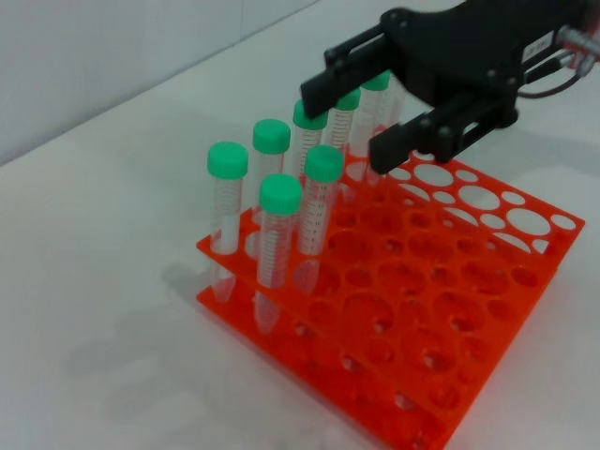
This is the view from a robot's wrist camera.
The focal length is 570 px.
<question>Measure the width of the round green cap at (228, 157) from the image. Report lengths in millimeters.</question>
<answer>19 mm</answer>
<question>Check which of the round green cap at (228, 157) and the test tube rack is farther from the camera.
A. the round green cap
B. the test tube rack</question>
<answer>B.</answer>
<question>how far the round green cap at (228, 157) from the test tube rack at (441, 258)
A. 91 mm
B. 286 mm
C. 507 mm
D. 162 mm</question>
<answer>D.</answer>
